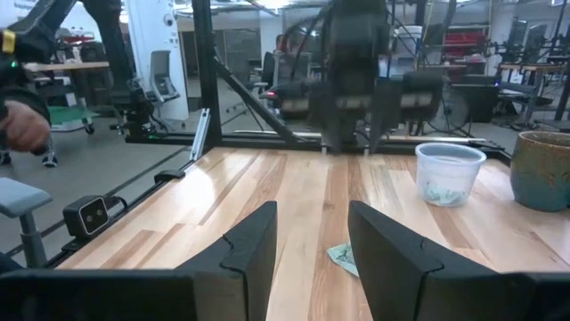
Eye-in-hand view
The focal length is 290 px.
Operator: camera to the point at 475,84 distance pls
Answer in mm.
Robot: That's 3445 mm.
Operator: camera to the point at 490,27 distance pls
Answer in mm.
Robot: That's 3476 mm.
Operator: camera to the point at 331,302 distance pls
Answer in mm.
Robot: That's 305 mm.
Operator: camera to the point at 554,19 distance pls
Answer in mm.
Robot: That's 3339 mm.
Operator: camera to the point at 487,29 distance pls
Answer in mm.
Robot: That's 3515 mm.
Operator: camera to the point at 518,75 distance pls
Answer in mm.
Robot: That's 3492 mm.
